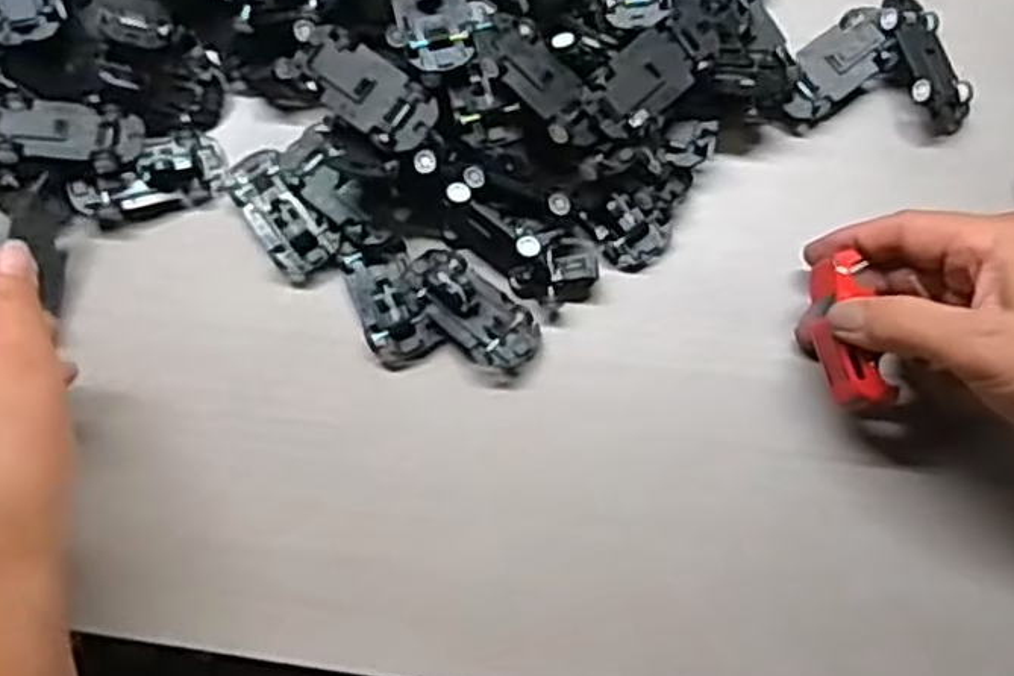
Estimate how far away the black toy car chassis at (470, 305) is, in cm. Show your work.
Edges: (415, 259), (535, 360)
True span ~ 6.7 cm
Span in pixels = sqrt((535 - 415)**2 + (360 - 259)**2) = 157 px
Focal length ~ 980 px
Depth = focal length * true span / span in pixels = 980 * 6.7 / 157 = 41.8 cm
